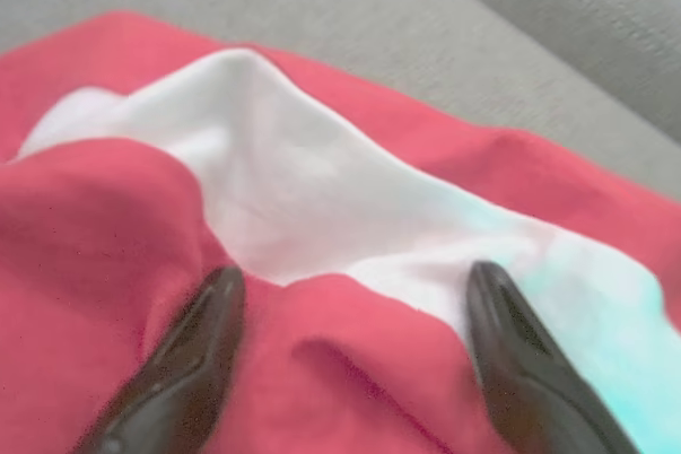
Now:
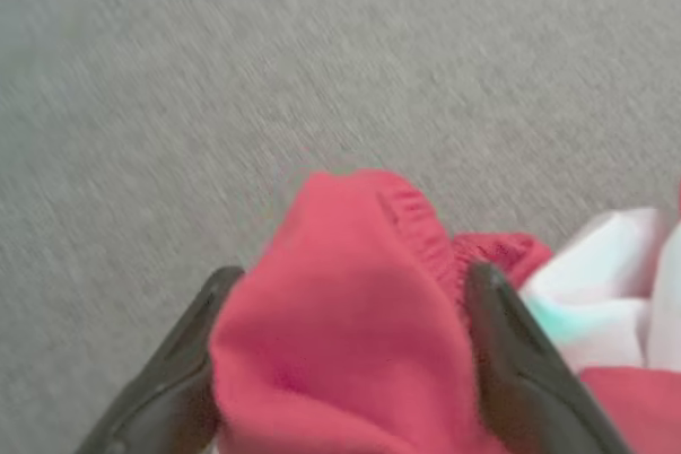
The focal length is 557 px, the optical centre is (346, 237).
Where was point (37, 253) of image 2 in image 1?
out of view
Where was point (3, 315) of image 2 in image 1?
out of view
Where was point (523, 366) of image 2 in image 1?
on the gripper
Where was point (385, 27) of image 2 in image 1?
out of view
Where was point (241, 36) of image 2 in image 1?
out of view
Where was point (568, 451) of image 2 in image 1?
on the gripper
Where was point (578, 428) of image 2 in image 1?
on the gripper
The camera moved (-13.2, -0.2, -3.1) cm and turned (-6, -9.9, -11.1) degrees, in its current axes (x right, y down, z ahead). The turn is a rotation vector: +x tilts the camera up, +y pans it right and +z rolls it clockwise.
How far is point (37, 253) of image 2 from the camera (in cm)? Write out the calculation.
Match in image 1: out of view, so can't triangulate
Depth ≈ 16.3 cm
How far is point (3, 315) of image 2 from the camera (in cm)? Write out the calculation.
Match in image 1: out of view, so can't triangulate
Depth ≈ 15.8 cm
